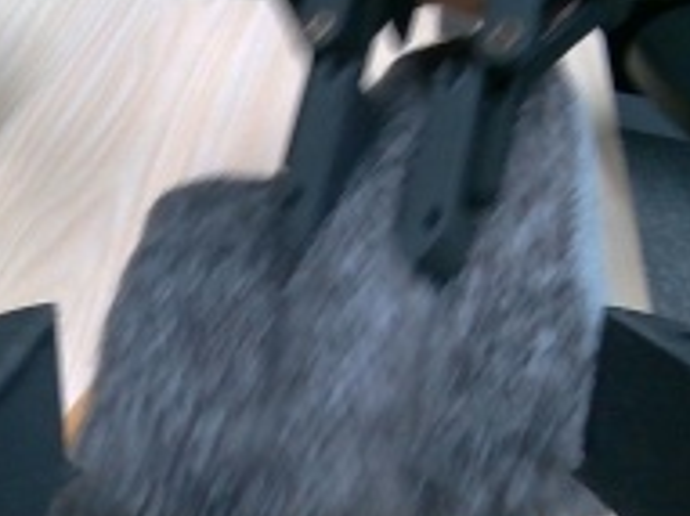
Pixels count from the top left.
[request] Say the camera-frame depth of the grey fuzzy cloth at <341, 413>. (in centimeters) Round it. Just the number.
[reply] 13
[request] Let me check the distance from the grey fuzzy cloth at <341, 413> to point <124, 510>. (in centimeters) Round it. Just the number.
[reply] 4
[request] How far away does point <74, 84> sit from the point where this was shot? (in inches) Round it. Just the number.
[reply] 17
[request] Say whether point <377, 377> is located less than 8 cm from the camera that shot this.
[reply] No
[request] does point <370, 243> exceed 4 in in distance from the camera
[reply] Yes
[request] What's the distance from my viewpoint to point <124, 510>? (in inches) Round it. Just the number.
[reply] 5
